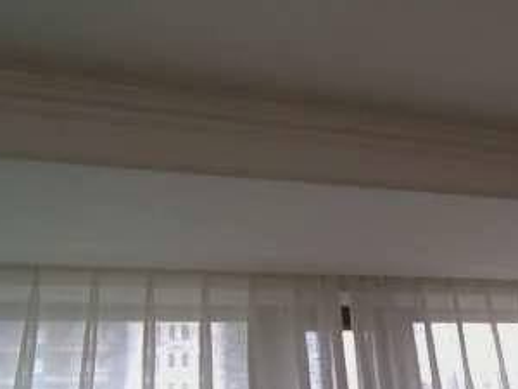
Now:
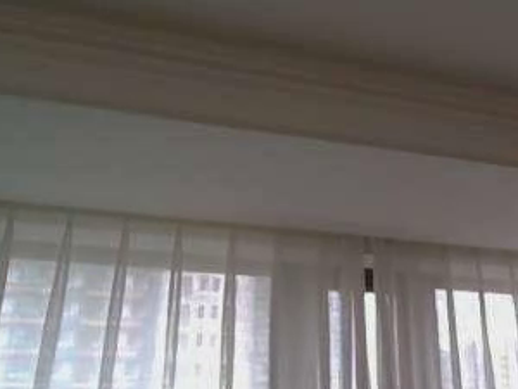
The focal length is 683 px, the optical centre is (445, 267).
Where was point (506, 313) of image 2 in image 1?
[485, 342]
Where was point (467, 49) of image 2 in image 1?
[432, 83]
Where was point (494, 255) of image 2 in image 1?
[469, 284]
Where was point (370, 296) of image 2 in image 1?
[348, 334]
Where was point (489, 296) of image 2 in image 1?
[467, 326]
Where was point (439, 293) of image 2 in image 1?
[417, 326]
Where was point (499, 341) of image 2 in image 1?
[480, 370]
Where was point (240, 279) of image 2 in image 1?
[215, 325]
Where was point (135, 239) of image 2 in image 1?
[105, 292]
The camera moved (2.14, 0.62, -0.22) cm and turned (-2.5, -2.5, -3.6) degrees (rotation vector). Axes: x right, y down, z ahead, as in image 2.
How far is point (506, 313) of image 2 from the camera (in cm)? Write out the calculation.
Same point in image 1: (485, 342)
Lens distortion: small
Corrected for the turn = (485, 342) rotated by (2.5, 2.5, 3.6) degrees = (511, 315)
Disparity in x = 511 - 506 = 5 px, too small to triangulate
Estimated depth ~ 304.6 cm
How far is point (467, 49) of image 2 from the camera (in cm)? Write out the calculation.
Same point in image 1: (432, 83)
Lens distortion: small
Corrected for the turn = (432, 83) rotated by (2.5, 2.5, 3.6) degrees = (474, 51)
Disparity in x = 474 - 467 = 7 px, too small to triangulate
Estimated depth ~ 202.5 cm
